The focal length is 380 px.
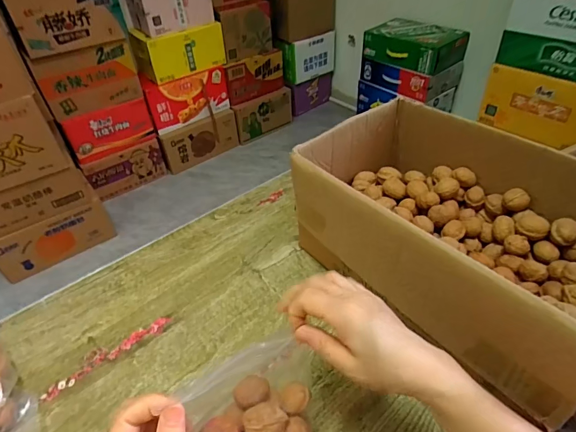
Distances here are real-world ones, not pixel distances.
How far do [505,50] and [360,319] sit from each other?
1258 mm

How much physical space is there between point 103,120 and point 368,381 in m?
1.67

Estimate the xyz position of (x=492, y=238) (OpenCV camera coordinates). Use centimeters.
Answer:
(28.6, 3.2, 52.9)

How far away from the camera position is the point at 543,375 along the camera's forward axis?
12.68 inches

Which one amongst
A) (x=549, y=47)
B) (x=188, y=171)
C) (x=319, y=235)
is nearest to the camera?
(x=319, y=235)

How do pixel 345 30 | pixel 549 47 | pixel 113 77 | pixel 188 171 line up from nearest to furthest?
1. pixel 549 47
2. pixel 113 77
3. pixel 188 171
4. pixel 345 30

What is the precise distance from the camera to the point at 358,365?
0.984 ft

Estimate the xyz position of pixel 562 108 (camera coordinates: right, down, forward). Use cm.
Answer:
(84.6, -33.2, 116.8)

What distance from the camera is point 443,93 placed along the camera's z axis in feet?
5.53

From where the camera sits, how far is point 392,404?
17.04 inches

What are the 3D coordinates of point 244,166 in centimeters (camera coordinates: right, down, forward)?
(-22.5, -25.5, 194.7)

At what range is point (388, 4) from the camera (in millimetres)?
1900

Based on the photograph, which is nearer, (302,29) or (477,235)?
(477,235)

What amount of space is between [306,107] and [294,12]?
512 mm

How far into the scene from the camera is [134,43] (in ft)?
5.62

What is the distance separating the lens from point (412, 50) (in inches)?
61.10

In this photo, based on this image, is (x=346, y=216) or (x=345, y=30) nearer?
(x=346, y=216)

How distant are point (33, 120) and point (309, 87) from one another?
4.814 ft

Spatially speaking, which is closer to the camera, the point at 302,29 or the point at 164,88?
the point at 164,88

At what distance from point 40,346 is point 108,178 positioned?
53.49 inches

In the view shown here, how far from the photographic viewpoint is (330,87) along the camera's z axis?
7.645 feet

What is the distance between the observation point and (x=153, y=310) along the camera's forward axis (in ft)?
1.78

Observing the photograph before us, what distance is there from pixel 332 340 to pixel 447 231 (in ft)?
0.96
